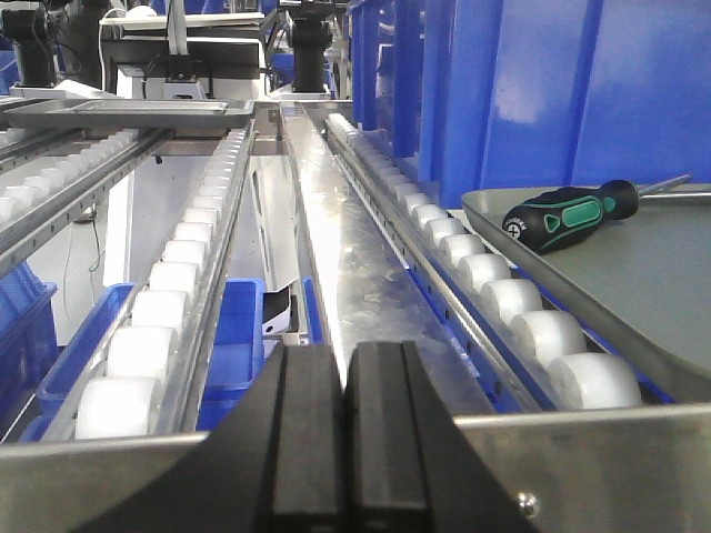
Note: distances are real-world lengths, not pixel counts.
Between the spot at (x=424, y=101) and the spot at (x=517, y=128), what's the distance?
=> The segment joining the spot at (x=424, y=101) and the spot at (x=517, y=128) has a length of 0.071m.
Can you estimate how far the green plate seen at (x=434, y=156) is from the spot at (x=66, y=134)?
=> I can't answer that: there isn't a green plate in the photo.
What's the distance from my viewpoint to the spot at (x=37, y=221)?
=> The distance between the lens and the spot at (x=37, y=221) is 0.436m.
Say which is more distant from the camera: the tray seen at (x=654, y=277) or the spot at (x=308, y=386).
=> In terms of distance to the camera, between the tray seen at (x=654, y=277) and the spot at (x=308, y=386) the larger belongs to the tray seen at (x=654, y=277).
